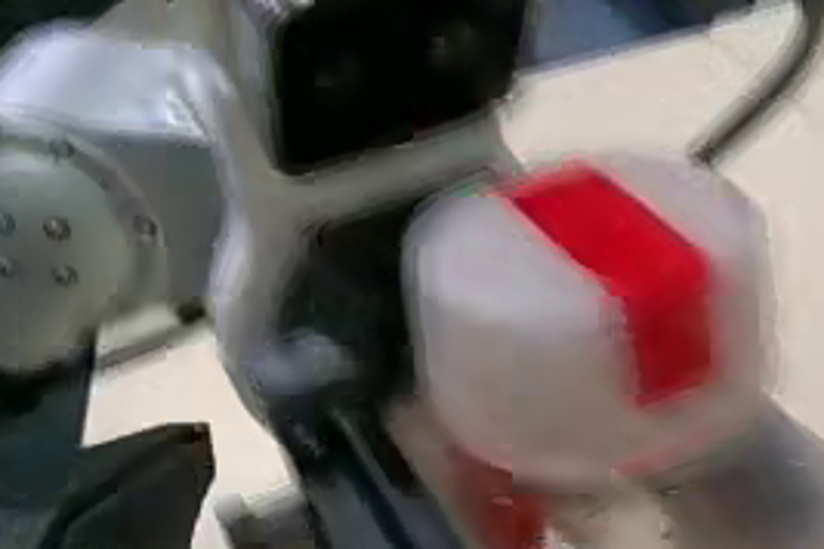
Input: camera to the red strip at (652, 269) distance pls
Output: Maybe 126 mm.
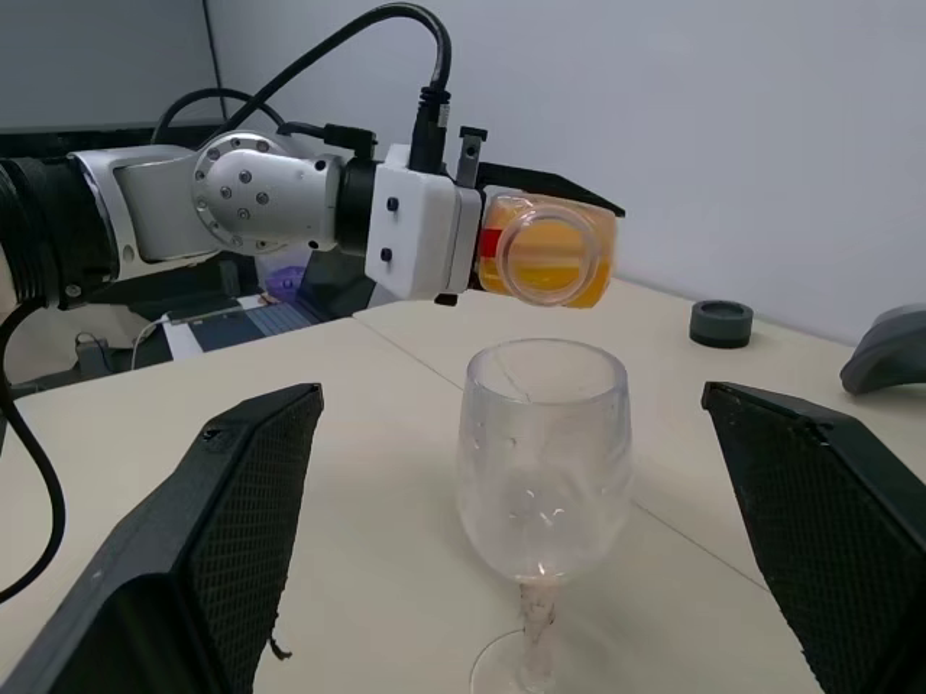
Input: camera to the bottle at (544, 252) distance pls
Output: Maybe 229 mm.
